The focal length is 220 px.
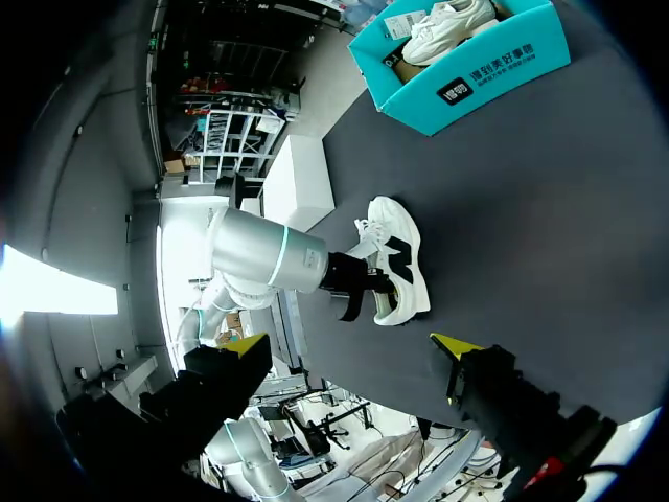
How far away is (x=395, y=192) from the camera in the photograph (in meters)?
0.51

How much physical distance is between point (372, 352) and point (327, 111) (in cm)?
251.5

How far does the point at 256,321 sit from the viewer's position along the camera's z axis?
213.0 centimetres

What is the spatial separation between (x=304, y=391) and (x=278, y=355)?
2.887ft

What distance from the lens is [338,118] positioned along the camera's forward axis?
199.1 cm

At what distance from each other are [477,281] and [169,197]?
5567 millimetres

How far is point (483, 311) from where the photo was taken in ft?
1.15

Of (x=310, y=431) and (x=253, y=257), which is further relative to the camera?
(x=310, y=431)

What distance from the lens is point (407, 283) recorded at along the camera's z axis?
427mm

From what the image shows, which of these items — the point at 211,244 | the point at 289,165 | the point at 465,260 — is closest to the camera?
the point at 211,244

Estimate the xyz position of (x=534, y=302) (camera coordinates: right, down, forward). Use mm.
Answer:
(309, 76, 266)

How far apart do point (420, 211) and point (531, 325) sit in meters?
0.33

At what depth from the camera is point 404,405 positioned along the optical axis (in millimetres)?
517

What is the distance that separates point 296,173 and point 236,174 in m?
3.40

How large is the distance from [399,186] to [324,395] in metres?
2.15

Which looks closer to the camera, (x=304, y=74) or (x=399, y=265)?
(x=399, y=265)

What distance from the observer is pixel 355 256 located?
0.44m

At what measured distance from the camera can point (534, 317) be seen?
0.26 metres

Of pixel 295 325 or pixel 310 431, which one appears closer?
pixel 295 325

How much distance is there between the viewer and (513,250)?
298 mm

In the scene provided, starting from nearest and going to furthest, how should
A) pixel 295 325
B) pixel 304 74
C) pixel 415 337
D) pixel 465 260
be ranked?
1. pixel 465 260
2. pixel 415 337
3. pixel 295 325
4. pixel 304 74

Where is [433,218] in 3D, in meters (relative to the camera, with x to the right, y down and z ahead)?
(0.174, -0.082, 0.432)

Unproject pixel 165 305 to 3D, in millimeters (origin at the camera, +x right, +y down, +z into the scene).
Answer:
(-3845, 1009, 3288)
